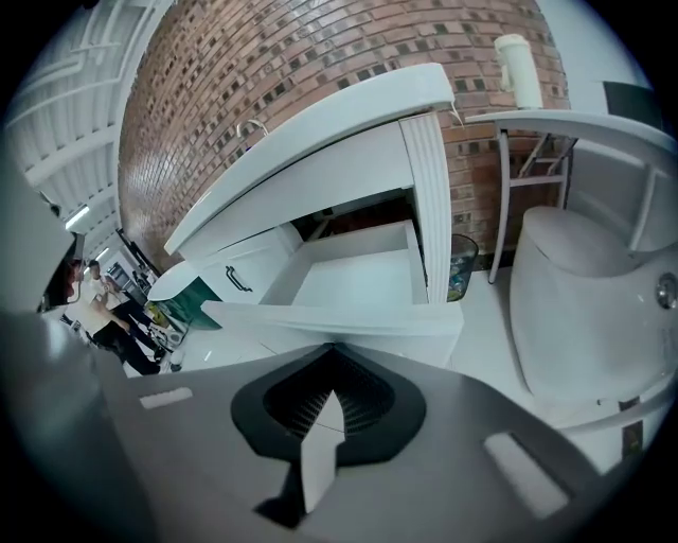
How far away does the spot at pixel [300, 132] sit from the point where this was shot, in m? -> 0.181 m
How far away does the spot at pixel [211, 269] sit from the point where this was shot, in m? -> 0.566 m
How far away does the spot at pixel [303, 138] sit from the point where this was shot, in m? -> 0.187 m
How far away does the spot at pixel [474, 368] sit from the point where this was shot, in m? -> 0.474 m
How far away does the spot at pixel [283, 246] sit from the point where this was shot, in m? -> 0.385 m
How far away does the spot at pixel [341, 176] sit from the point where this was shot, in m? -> 0.245 m
